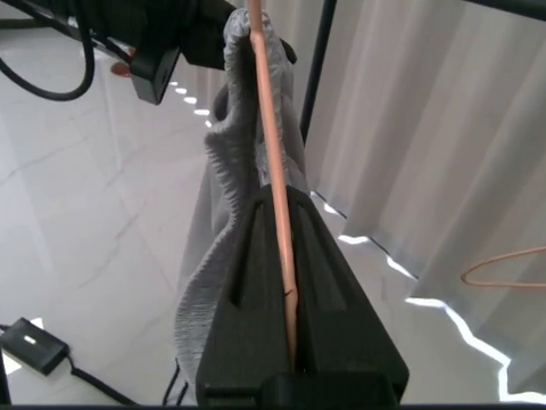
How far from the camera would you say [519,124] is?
1041 millimetres

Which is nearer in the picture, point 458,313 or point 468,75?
point 468,75

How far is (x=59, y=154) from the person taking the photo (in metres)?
1.908

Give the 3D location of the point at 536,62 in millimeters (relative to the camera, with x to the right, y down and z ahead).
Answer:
(662, -360, 956)

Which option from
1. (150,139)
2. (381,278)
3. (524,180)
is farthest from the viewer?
(150,139)

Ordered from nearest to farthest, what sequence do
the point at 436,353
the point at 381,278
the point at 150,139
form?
the point at 436,353 < the point at 381,278 < the point at 150,139

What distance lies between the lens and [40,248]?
140.5 centimetres

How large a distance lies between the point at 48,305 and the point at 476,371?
1.502m

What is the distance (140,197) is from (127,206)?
8.8cm

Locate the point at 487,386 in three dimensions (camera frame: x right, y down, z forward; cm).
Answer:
(70.4, 59.9, 123.8)

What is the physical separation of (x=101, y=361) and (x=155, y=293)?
304 mm

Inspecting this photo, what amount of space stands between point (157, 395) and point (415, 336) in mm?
917

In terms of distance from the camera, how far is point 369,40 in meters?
1.329

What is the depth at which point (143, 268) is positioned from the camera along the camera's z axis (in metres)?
1.430

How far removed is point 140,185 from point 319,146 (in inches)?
36.23

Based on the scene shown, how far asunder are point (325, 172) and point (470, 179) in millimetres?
692

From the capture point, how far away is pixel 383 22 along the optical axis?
1.252 m

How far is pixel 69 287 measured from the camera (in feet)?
4.254

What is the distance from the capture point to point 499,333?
1.280 meters

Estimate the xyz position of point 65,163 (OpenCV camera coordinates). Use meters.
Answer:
(-1.113, -0.223, 1.855)

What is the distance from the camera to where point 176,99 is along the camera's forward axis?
8.716 feet

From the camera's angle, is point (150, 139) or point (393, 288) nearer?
point (393, 288)
